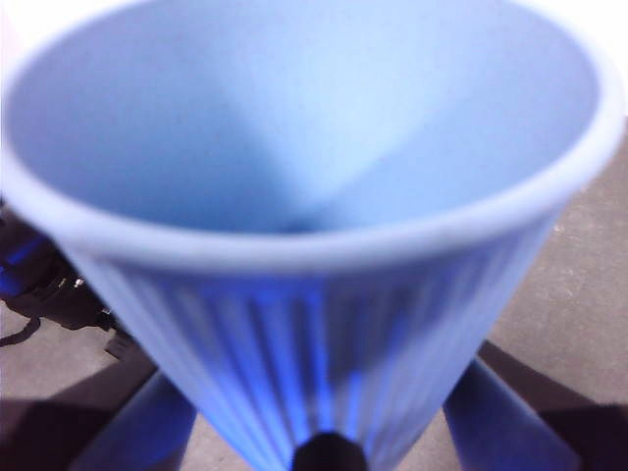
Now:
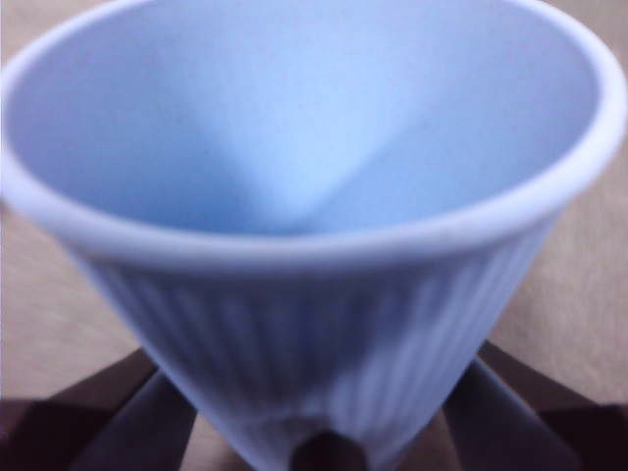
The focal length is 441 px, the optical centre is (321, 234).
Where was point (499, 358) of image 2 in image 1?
on the gripper
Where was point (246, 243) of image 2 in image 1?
moved
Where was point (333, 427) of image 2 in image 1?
moved
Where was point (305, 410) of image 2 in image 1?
moved
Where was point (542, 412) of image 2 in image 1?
on the gripper
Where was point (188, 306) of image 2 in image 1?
on the gripper
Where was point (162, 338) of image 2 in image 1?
on the gripper
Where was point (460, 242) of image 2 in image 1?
moved
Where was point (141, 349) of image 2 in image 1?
on the gripper
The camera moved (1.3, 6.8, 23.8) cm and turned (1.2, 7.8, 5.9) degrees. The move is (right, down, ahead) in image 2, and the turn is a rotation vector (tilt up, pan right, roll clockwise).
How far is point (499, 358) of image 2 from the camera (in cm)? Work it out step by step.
In image 1: it moves with the camera, so can't triangulate
Depth by eye ≈ 10.0 cm
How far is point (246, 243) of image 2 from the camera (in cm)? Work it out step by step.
In image 1: it moved, so can't triangulate
Depth by eye ≈ 4.6 cm
